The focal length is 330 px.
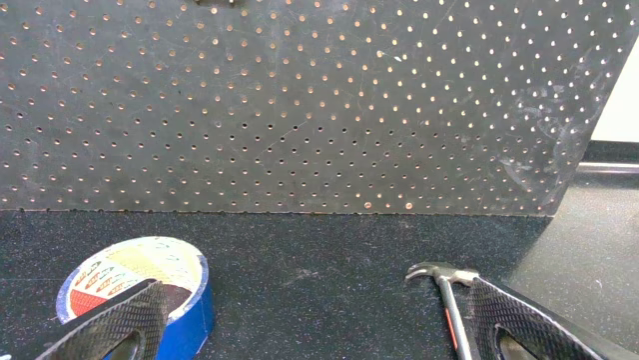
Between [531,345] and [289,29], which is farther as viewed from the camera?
[289,29]

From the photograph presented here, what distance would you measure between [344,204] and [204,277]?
19.3 centimetres

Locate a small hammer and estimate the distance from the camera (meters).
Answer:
(446,290), 0.288 meters

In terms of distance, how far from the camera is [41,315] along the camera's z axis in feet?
0.797

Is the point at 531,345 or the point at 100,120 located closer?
the point at 531,345

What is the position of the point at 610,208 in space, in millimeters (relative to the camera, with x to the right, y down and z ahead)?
(410, 35, 455)

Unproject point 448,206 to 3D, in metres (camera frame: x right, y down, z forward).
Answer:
(0.159, 0.028, 0.396)

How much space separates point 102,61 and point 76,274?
0.618ft

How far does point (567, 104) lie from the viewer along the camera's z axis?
34.7 centimetres

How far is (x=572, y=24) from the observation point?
0.310 m

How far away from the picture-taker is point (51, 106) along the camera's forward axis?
0.302 metres

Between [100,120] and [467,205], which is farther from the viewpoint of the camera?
[467,205]

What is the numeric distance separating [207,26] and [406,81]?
193 millimetres

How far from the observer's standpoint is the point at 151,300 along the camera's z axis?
3.47 inches

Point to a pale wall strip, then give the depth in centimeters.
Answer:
(614, 110), 52.3 centimeters

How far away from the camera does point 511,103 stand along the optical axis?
1.121ft

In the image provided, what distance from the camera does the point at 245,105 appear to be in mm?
319

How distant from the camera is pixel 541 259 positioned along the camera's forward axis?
1.141 ft

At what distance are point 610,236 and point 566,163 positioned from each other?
0.364 ft
